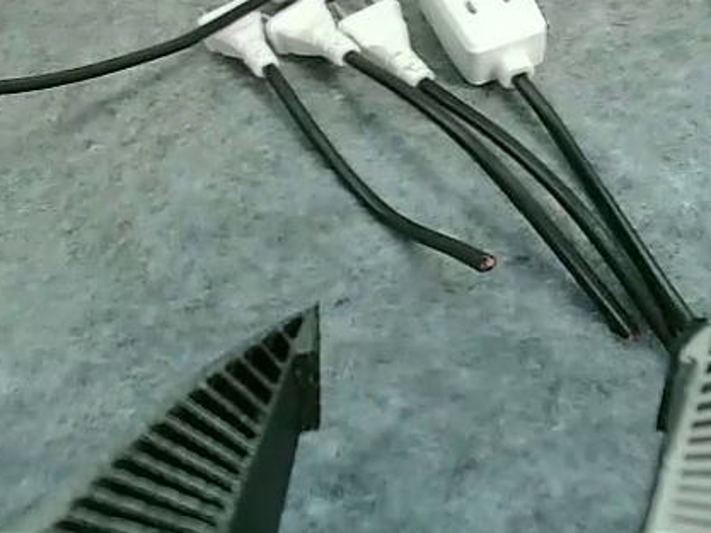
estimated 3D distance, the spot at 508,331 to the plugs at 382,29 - 12 cm
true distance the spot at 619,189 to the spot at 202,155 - 13 cm
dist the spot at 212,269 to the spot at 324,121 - 6 cm
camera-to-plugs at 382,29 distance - 26 cm
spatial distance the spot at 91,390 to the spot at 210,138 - 9 cm
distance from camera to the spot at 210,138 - 26 cm
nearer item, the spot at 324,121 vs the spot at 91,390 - the spot at 91,390
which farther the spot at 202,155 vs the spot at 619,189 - the spot at 202,155
